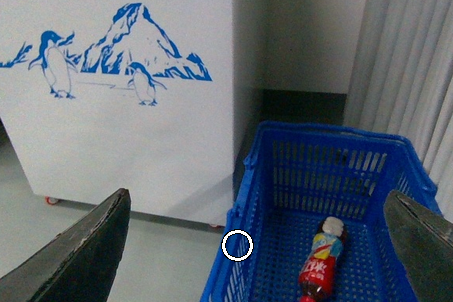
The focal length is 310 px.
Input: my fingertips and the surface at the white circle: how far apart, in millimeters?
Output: around 366 mm
